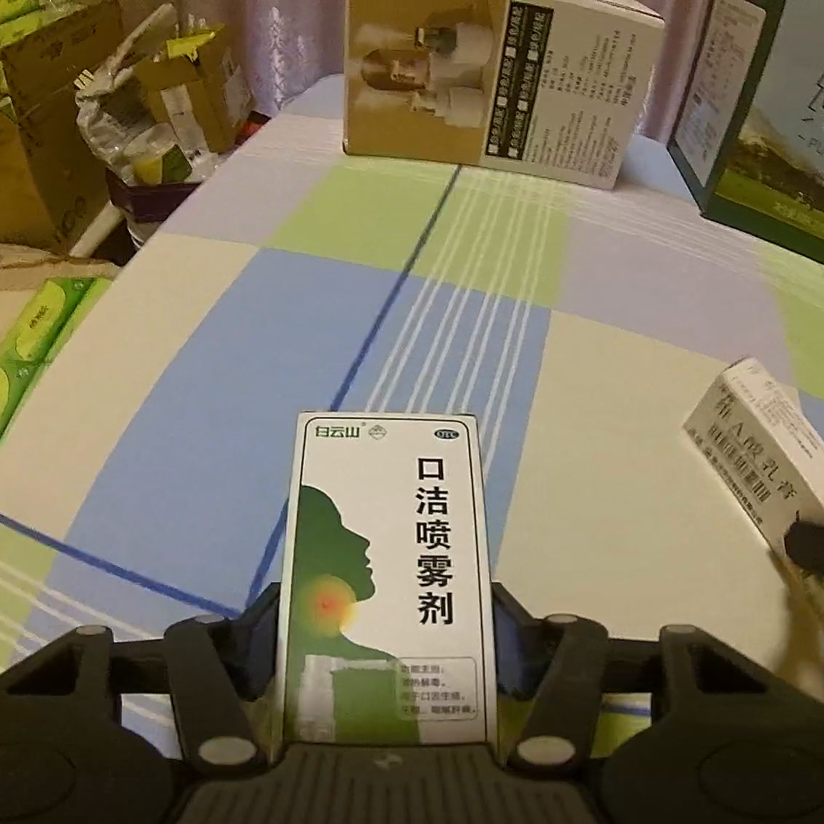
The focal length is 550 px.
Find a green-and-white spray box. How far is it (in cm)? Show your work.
Location: (388, 555)
Edges: (283, 580), (490, 580)
Span in the image = 490 − 283 = 207 px
Physical span ≈ 5.3 cm
Distance from the camera = focal length × physical span ÷ span in the image = 550 × 5.3 ÷ 207 = 14.1 cm
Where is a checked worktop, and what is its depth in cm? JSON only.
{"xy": [622, 366], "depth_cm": 22.5}
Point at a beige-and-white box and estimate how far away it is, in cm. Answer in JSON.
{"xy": [498, 81], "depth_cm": 25.3}
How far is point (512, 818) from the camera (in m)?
0.049
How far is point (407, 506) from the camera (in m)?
0.144
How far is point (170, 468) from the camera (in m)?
0.189
